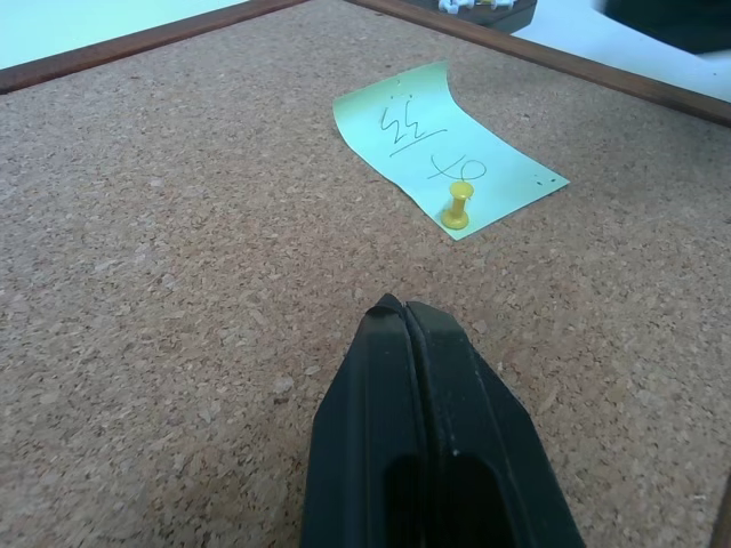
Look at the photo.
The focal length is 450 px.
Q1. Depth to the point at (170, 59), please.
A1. 20 cm

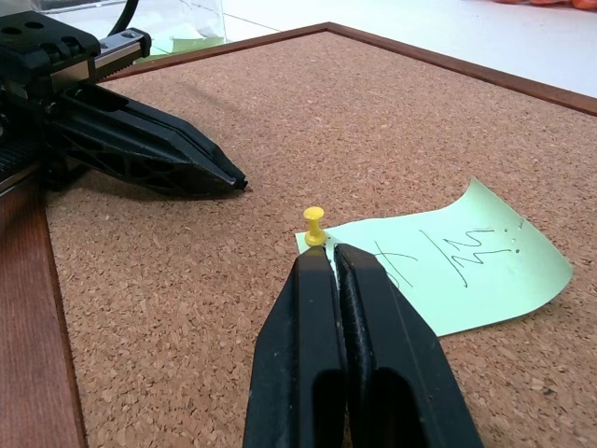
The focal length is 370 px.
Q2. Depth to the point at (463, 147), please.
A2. 17 cm

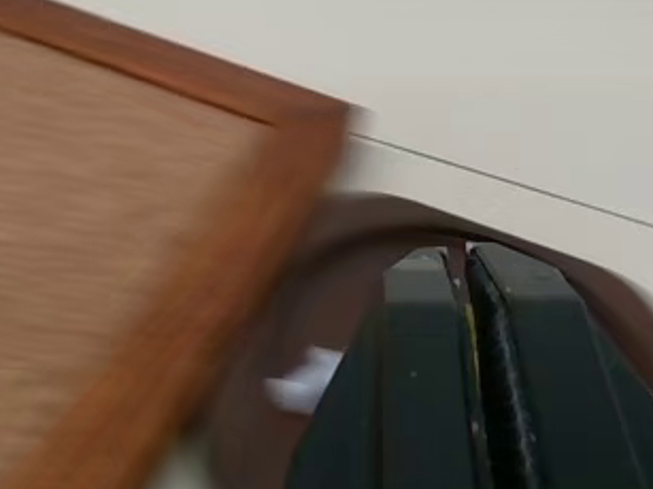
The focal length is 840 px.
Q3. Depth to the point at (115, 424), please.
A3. 15 cm

